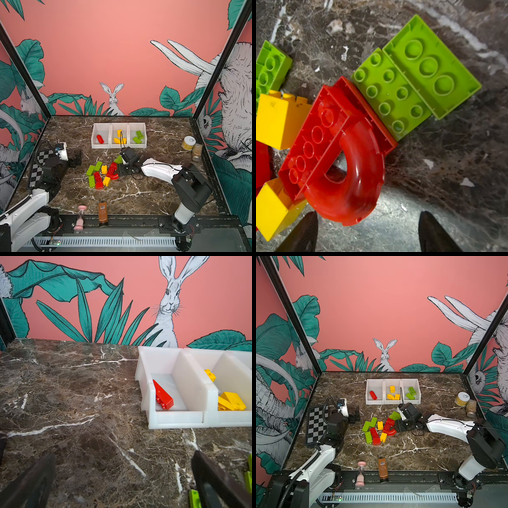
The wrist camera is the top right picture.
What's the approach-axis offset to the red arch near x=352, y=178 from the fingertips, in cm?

2.3

